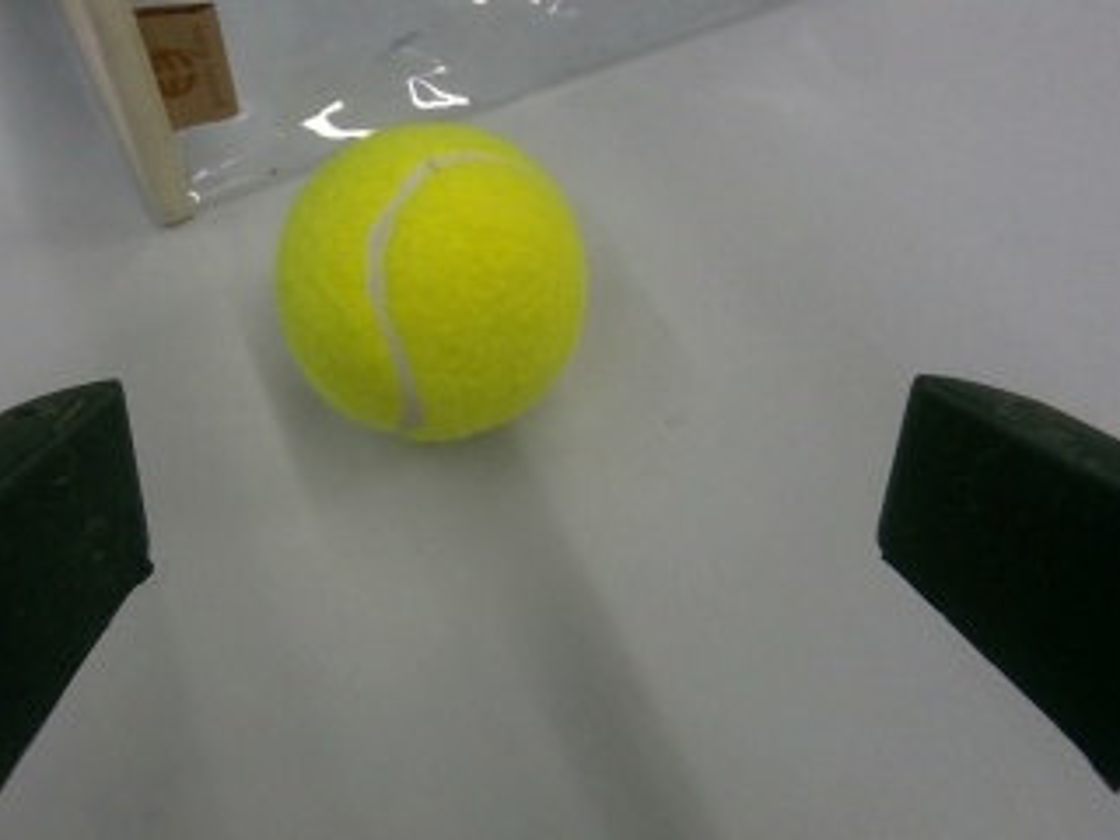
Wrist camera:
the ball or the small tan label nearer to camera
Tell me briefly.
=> The ball is nearer.
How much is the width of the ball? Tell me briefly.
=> I'd say 6.0cm.
